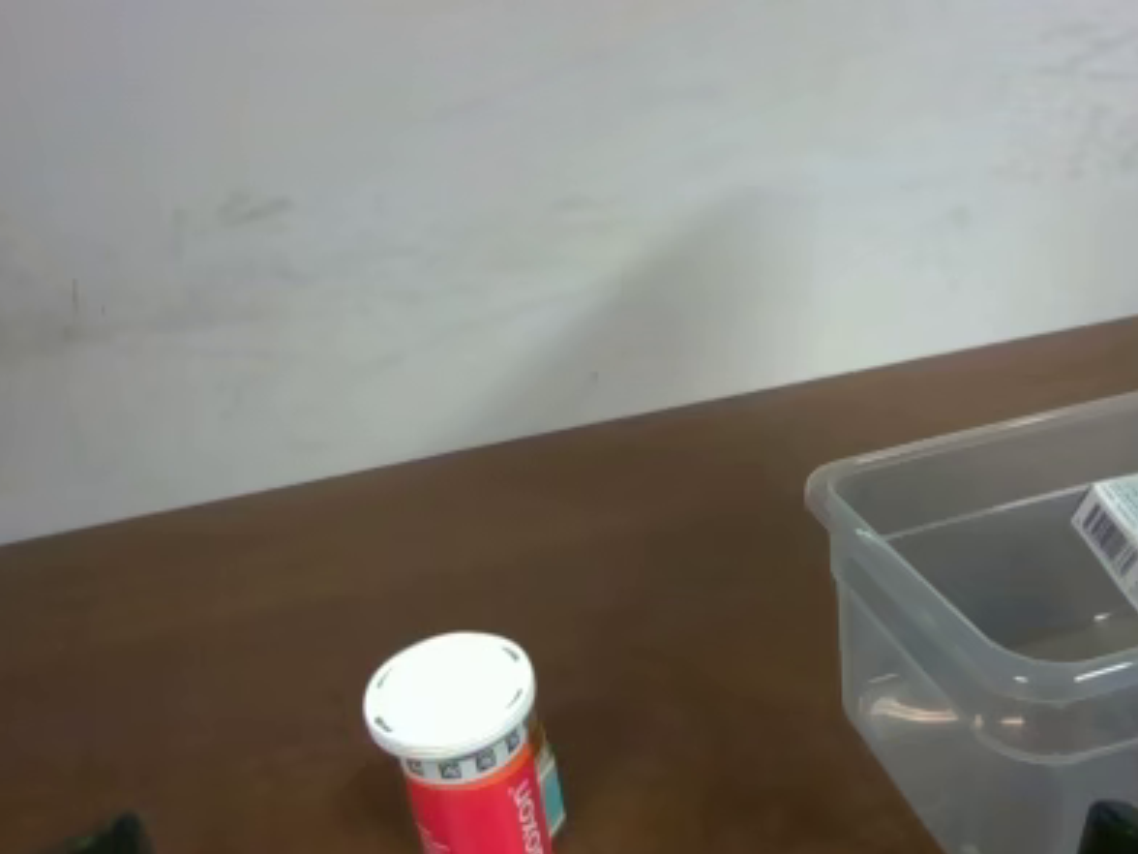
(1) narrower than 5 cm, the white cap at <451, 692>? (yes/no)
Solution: Yes
